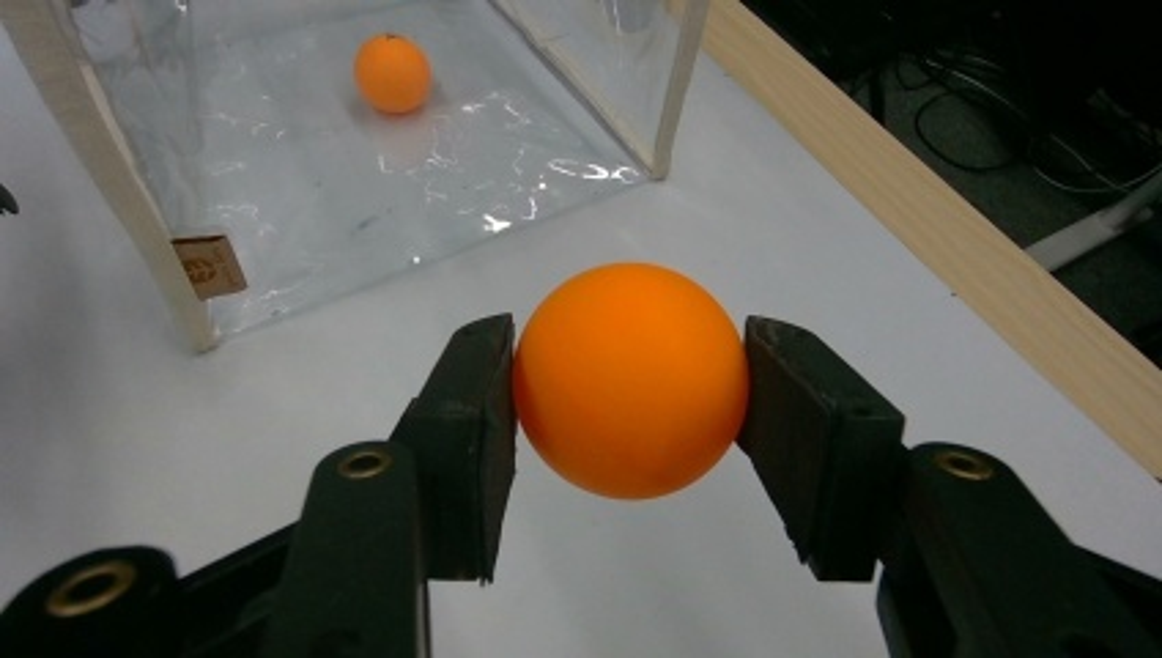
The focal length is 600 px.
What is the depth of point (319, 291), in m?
0.273
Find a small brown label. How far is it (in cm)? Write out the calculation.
Location: (209, 264)
Endpoints: (187, 273), (235, 253)
Span in pixels = sqrt((235 - 187)^2 + (273 - 253)^2) = 52 px
Physical span ≈ 1.9 cm
Distance = focal length * physical span / span in pixels = 600 * 1.9 / 52 = 21.9 cm
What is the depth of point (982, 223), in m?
0.386
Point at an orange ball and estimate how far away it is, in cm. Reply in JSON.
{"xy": [628, 379], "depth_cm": 8.0}
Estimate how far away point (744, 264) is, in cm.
31.5
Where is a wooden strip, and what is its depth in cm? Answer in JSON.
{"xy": [933, 206], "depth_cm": 38.7}
